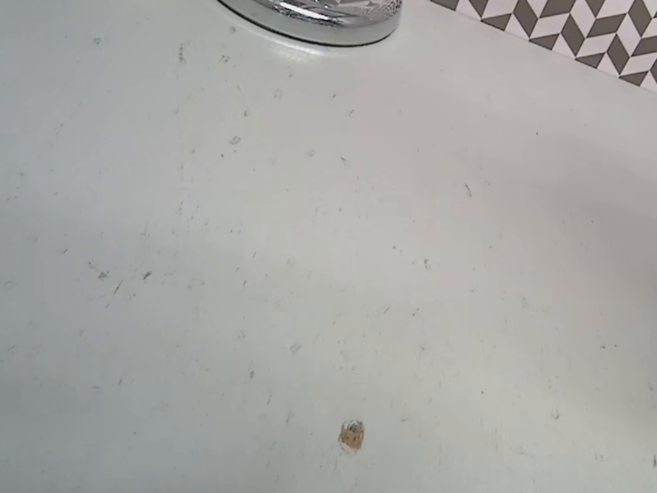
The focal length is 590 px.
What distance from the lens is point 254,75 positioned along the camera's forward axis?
0.365 metres

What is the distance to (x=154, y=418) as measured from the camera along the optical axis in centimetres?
23.0

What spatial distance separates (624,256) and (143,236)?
0.269 metres

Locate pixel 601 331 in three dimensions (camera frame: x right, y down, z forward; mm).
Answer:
(149, 44, 299)

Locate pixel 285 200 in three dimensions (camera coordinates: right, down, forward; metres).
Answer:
(-0.017, -0.021, 0.308)

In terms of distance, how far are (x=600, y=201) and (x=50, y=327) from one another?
1.028ft

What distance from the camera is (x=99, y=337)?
24.5cm

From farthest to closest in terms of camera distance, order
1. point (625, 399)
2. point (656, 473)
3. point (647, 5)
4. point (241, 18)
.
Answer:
point (647, 5) > point (241, 18) > point (625, 399) > point (656, 473)

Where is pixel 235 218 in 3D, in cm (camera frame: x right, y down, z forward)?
(-3.9, -1.2, 29.4)

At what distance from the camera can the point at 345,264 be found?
29.1cm

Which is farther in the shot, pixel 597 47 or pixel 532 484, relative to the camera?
pixel 597 47

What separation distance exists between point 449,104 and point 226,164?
0.168m

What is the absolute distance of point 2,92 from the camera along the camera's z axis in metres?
0.313

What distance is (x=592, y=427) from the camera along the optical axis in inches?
10.25

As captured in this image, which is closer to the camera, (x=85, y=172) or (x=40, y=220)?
(x=40, y=220)

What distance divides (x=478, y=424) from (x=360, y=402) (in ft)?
0.169

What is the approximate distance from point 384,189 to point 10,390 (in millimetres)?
183

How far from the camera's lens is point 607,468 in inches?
9.80

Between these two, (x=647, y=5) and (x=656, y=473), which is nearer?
(x=656, y=473)

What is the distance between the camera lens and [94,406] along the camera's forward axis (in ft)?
0.752

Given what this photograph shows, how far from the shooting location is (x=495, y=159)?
0.371m

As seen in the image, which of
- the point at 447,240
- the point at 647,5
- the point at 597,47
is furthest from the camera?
the point at 597,47

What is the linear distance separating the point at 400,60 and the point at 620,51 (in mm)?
236
